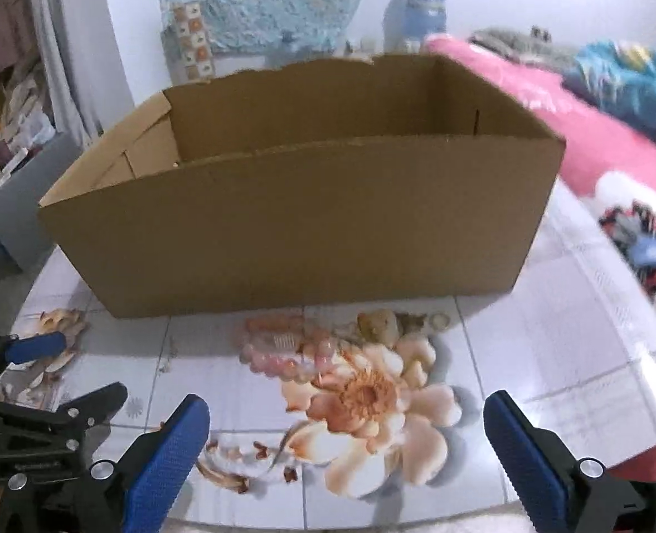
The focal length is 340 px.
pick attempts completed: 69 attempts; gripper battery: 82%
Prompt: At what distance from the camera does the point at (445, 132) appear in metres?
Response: 0.307 m

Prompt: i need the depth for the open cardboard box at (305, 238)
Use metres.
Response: 0.174 m

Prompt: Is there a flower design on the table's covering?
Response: Yes, a large peach and cream flower is printed on it.

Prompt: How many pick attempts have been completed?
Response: 69 attempts

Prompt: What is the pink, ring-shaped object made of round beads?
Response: It looks like a beaded bracelet.

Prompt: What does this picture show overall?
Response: An open brown cardboard box sits on a table with a flower-patterned cover, with black and blue gripper fingers in the foreground and a pink-covered surface behind.

